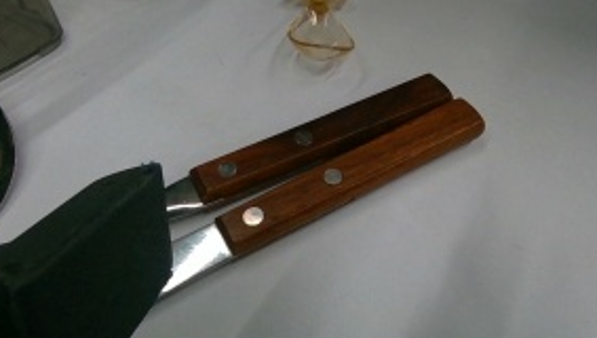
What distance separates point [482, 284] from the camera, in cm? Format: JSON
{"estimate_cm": 13.5}
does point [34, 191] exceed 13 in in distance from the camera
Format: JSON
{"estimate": false}
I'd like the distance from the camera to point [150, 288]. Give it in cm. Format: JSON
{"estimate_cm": 8.7}
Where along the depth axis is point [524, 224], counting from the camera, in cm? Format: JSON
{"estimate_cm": 14.7}
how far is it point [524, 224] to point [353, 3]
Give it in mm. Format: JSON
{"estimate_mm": 130}
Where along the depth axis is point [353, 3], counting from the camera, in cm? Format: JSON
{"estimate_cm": 21.6}
